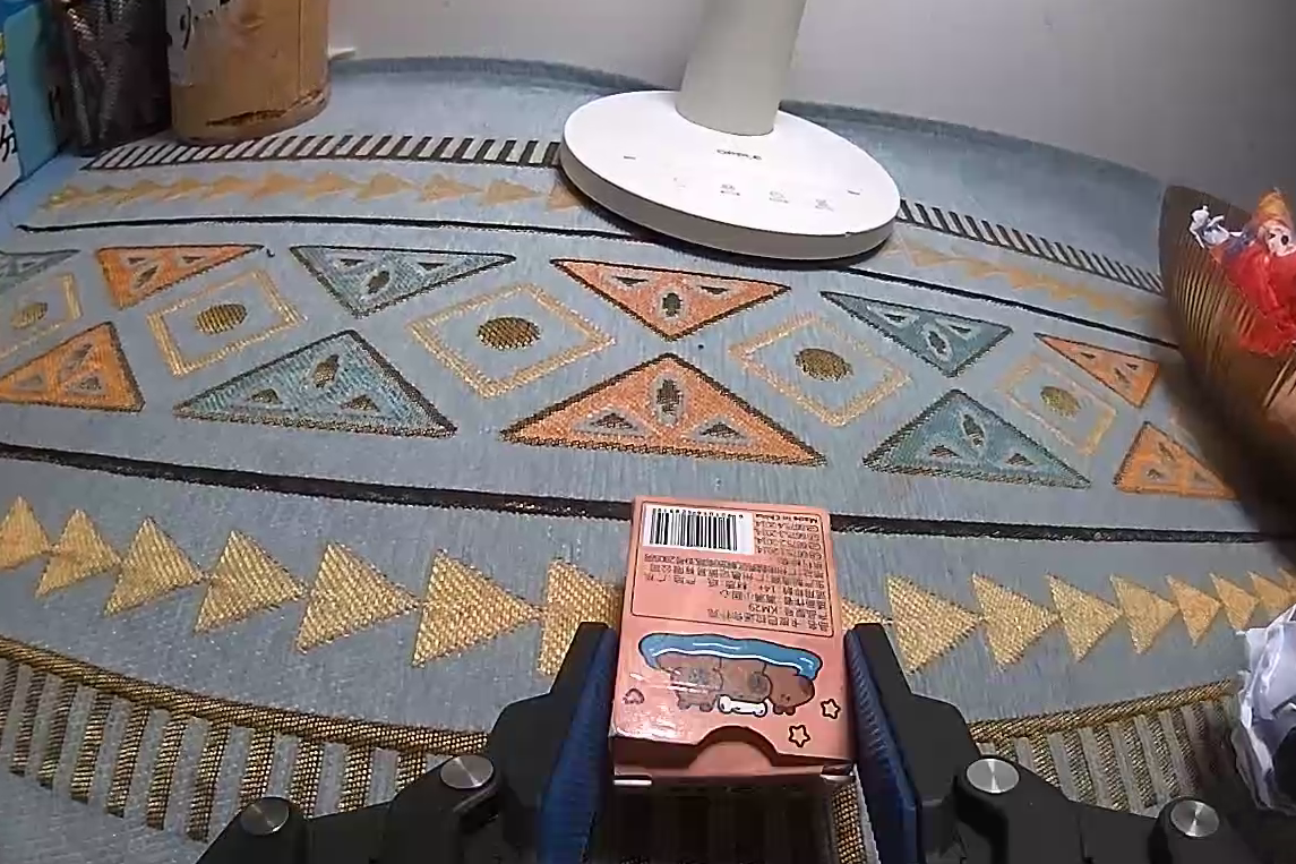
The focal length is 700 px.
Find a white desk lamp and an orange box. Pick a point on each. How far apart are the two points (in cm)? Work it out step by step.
White desk lamp: pixel (705, 163), depth ≈ 28.0 cm
Orange box: pixel (730, 685), depth ≈ 10.8 cm
Offset in the image plane ≈ 16.4 cm
Depth offset = 28.0 - 10.8 = 17.2 cm
Straight-line distance = √(offset in the image plane² + depth offset²) = √(16.4² + 17.2²) = 23.8 cm
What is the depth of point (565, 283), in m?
0.23
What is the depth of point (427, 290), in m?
0.21
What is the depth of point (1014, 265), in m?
0.33
